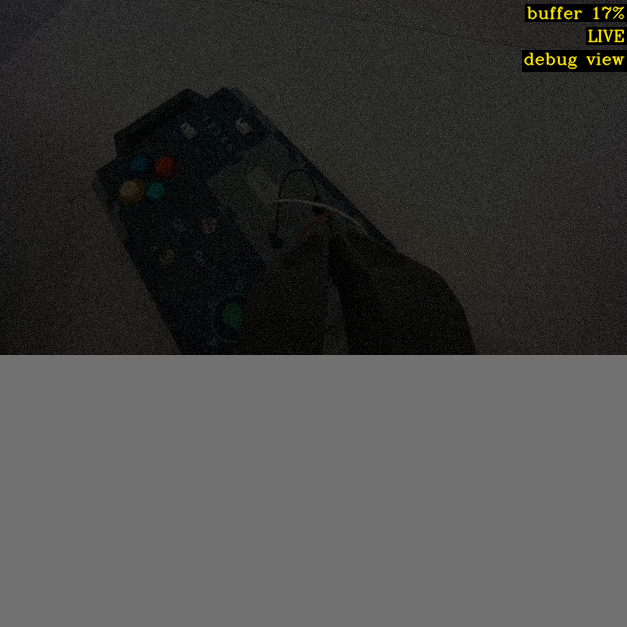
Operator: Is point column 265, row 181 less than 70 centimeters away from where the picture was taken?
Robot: yes
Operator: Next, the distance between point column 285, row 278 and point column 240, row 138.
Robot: 33.4 centimeters
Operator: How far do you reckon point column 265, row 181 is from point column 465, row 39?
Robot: 43.8 centimeters
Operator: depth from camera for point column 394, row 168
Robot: 44.4 centimeters
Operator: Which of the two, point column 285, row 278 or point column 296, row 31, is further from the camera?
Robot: point column 296, row 31
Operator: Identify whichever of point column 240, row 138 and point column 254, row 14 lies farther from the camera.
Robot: point column 254, row 14
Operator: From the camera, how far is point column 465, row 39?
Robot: 53.7 centimeters
